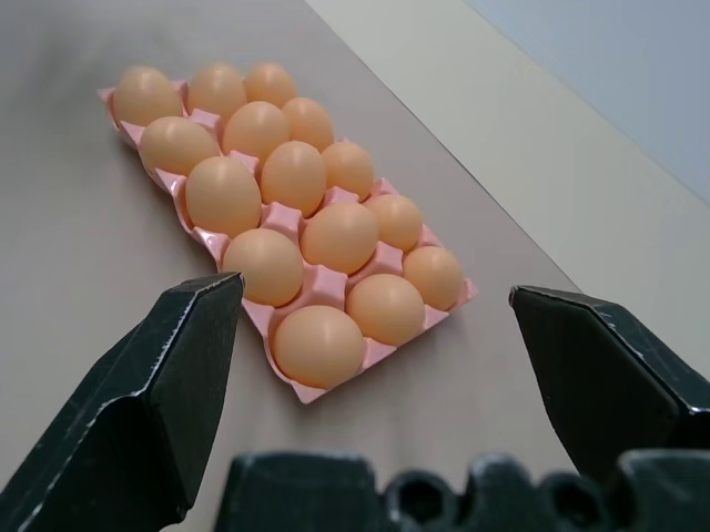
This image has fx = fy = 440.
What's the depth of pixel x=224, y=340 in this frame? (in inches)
Approximately 3.5 inches.
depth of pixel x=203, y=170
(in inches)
Estimated at 9.2 inches.
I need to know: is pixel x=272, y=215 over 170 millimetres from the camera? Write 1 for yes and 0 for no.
1
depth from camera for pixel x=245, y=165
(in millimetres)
263 millimetres or so.
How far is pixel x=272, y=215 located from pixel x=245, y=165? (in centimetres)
~4.1 centimetres
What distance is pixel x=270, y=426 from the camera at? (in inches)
Its depth is about 8.1 inches.
